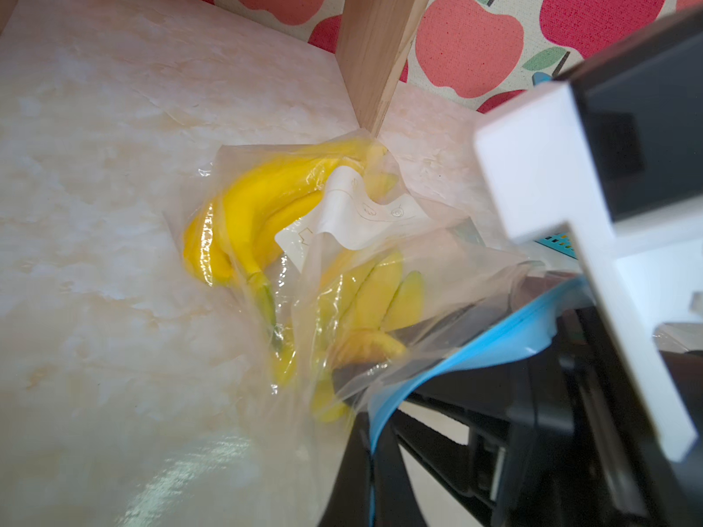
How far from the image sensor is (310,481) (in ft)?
0.676

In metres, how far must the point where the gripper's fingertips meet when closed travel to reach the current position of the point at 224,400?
0.158

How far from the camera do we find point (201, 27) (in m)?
0.421

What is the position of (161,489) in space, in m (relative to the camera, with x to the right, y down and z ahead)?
(-0.112, 0.125, 0.187)

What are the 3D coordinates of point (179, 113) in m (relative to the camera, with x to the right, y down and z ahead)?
(-0.185, -0.153, 0.333)

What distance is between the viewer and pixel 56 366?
0.203m

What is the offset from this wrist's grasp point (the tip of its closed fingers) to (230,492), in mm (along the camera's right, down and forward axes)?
(-82, 85, 97)

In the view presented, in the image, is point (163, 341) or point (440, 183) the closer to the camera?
point (163, 341)

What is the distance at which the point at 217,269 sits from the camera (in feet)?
0.772

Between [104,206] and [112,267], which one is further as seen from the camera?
[104,206]

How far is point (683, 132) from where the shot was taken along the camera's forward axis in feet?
0.155

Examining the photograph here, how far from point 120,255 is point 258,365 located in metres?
0.136

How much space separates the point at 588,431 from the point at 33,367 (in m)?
0.289

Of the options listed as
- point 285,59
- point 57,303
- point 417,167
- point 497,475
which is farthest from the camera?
point 285,59

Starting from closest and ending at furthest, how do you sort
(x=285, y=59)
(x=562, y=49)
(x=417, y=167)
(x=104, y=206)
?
(x=104, y=206), (x=417, y=167), (x=285, y=59), (x=562, y=49)

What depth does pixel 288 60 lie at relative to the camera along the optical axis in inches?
17.42

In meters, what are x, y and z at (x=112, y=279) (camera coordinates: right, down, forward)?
(-0.178, 0.011, 0.235)

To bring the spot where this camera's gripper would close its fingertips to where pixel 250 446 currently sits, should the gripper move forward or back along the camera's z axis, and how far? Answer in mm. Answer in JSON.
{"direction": "forward", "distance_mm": 111}

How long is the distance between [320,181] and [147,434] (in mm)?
196

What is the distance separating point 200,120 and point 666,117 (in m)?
0.385

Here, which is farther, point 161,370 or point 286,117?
point 286,117

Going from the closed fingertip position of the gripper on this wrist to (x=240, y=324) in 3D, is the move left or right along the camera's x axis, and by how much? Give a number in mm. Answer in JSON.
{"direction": "left", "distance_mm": 94}

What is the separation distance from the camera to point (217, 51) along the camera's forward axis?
40.4cm

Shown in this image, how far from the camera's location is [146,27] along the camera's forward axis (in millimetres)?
389

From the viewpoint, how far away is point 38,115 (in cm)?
28.7

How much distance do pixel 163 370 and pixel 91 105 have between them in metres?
0.266

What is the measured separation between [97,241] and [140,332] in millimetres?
82
